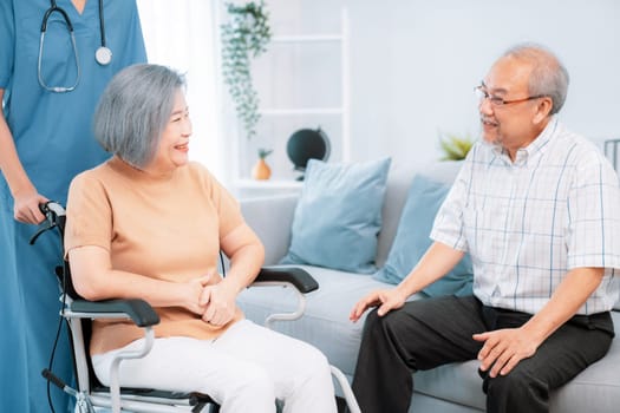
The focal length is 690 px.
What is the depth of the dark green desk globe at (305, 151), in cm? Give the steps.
Opposite edges: (286, 149), (330, 149)
True size: about 23.9 cm
Apparent size = 330 - 286 = 44 px
Distance from the camera = focal length * true size / apparent size = 690 * 23.9 / 44 = 374.8 cm
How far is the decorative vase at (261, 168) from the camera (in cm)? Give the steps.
Opposite edges: (261, 158), (261, 180)
True size: about 12.6 cm
Apparent size = 180 - 158 = 22 px
Distance from the camera = focal length * true size / apparent size = 690 * 12.6 / 22 = 395.2 cm
